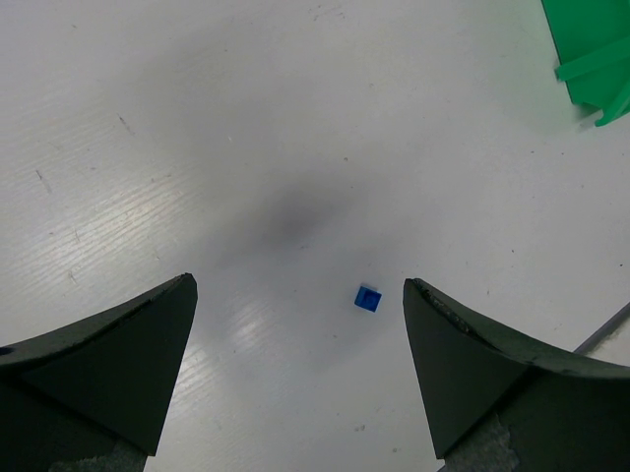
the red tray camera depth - Red tray not visible
camera depth of the square blue lego - 310 mm
